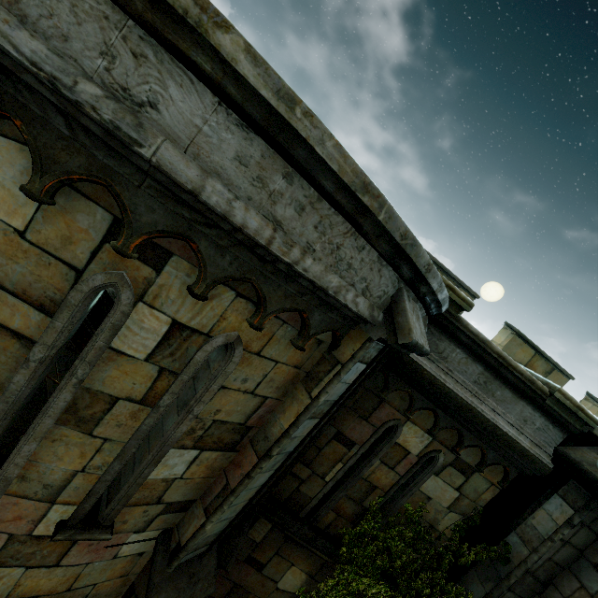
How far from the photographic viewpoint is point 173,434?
2.89 m

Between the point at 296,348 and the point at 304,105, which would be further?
the point at 296,348

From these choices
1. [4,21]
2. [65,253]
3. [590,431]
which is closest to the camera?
[4,21]

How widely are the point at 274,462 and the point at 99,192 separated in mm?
3342

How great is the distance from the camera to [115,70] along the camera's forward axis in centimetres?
161

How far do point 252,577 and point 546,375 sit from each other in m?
9.25

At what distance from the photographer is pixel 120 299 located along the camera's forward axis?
2.22 meters

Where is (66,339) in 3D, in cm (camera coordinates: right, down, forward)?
(-183, 32, 236)

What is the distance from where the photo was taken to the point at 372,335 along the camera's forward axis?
123 inches

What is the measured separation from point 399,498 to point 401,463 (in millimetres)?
721

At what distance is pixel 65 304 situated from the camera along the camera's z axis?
212cm

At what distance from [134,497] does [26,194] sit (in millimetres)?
3018

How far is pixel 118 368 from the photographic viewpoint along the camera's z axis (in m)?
2.44

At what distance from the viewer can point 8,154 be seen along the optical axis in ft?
6.15

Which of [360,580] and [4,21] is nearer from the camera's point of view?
[4,21]

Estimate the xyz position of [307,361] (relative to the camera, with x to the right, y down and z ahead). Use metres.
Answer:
(0.10, 0.70, 3.36)

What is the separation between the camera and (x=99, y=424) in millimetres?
2584

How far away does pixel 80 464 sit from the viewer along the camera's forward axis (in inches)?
106

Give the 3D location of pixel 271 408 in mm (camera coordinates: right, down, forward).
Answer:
(-322, 1284, 3496)

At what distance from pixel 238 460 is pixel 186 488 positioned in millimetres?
662

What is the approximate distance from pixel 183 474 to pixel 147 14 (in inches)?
153

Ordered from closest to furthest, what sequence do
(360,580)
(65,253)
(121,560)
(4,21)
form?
(4,21) < (65,253) < (121,560) < (360,580)

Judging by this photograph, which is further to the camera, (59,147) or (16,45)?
(59,147)
